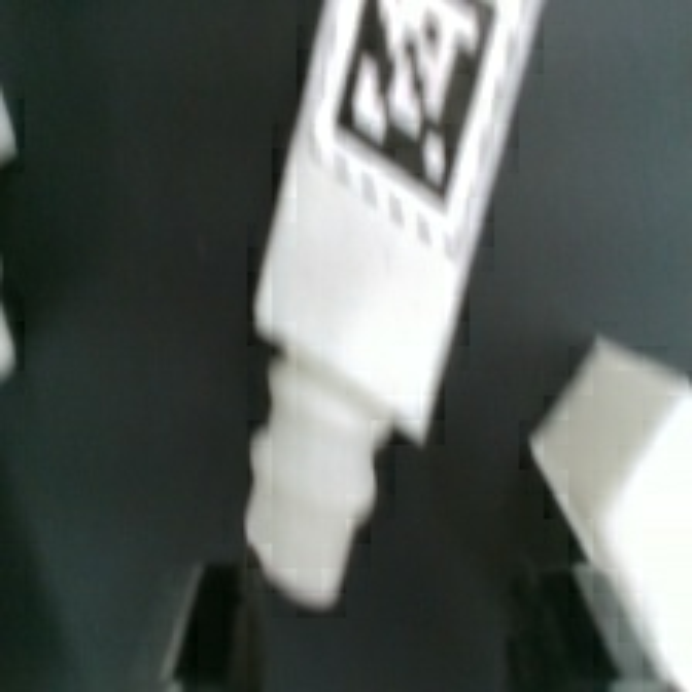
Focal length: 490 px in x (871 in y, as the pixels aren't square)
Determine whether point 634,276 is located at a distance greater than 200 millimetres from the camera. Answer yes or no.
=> No.
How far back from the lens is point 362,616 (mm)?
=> ~115 millimetres.
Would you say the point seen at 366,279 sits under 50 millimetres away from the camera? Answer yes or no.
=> No.
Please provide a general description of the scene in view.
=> A pale, block-shaped object with a black and white square marker on it and a ridged, rounded end lies across the middle of the view. Another pale block is partly visible at the right, and small parts of other pale objects appear at the left edge. Dark gripper fingers appear to extend in from the bottom of the image.
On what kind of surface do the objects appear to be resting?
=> They appear to be resting on a plain, dark surface.
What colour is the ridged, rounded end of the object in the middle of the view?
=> White or off-white
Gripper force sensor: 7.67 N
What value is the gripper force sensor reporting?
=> 7.67 N
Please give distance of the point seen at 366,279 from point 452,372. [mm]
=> ~38 millimetres.
